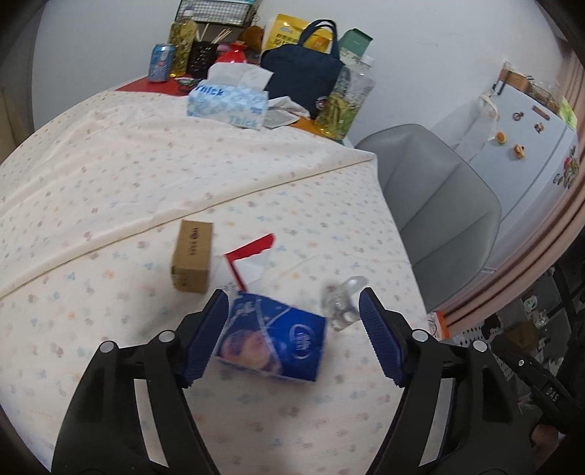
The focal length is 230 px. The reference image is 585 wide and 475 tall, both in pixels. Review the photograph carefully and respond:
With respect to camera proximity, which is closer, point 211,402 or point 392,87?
point 211,402

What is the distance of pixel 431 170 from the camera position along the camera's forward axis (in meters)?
0.528

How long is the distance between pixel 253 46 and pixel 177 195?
2.412ft

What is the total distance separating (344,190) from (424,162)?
0.365 metres

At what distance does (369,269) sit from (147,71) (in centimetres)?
109.5

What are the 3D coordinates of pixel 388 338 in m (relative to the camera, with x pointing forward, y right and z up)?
(0.075, 0.037, -0.041)

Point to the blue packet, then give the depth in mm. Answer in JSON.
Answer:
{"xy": [272, 342], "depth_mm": 136}

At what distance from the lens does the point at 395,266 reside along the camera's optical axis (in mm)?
274

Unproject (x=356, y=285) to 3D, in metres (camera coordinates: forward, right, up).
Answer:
(0.170, 0.050, -0.041)

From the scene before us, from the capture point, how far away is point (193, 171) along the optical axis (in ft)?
0.788

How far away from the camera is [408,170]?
21.87 inches

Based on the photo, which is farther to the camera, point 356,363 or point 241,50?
point 241,50

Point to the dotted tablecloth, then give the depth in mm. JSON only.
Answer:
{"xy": [146, 175], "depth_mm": 209}

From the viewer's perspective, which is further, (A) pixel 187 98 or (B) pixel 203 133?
(A) pixel 187 98

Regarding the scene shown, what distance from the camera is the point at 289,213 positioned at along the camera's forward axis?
26.1 cm

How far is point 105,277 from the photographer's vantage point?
12.8cm

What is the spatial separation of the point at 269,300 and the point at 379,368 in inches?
4.89

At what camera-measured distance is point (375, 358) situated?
0.175m

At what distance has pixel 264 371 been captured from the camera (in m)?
0.126
